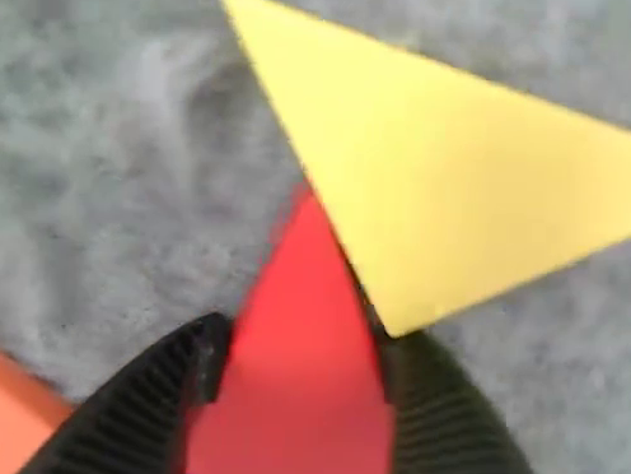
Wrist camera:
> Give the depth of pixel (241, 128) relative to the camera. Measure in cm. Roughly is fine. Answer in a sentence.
The picture puts pixel (241, 128) at a depth of 9 centimetres.
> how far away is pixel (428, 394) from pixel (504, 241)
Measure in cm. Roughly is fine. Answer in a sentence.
The real-world distance between pixel (504, 241) and pixel (428, 394) is approximately 3 centimetres.
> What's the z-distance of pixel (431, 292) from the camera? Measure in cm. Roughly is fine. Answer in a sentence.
From where the picture was taken, pixel (431, 292) is about 11 centimetres away.
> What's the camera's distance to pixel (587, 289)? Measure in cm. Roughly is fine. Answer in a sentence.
Measured from the camera, pixel (587, 289) is 11 centimetres away.
